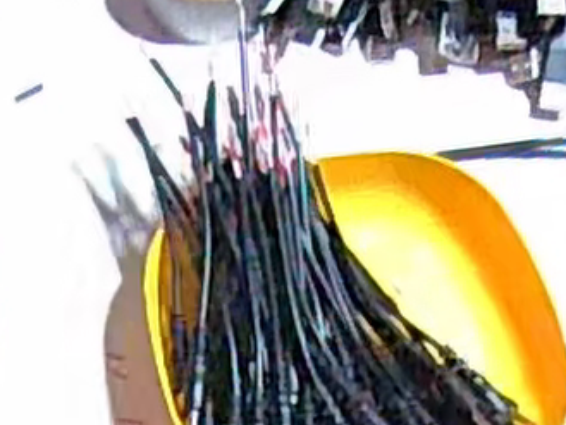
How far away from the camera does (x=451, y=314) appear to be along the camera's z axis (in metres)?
0.455

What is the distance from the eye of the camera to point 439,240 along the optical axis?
0.466 m

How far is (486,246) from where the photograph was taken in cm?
45.8

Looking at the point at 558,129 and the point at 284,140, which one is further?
the point at 558,129

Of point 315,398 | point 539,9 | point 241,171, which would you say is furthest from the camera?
point 539,9

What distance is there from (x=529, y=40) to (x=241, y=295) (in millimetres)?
179

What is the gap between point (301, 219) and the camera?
44.1cm

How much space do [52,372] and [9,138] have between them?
108mm

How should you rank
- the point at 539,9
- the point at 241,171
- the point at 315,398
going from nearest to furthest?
the point at 315,398
the point at 241,171
the point at 539,9

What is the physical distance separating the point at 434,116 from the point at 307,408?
170mm

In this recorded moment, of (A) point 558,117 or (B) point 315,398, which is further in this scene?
(A) point 558,117

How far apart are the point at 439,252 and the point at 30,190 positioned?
0.165m

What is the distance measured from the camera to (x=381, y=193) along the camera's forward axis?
0.474 m

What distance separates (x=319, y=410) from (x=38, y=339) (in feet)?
0.392

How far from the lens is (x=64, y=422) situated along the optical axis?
441 millimetres

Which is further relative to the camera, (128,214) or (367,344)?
(128,214)

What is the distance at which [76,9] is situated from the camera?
54.6cm

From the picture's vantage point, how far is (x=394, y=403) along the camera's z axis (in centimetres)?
40.9

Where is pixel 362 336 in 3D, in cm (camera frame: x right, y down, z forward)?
(2.8, 4.3, 42.9)

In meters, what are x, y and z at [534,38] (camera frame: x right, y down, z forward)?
(0.104, -0.072, 0.513)

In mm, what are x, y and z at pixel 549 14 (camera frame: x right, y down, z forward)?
(108, -80, 503)

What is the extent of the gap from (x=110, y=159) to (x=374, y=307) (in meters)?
0.131

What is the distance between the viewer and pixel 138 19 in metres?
0.545
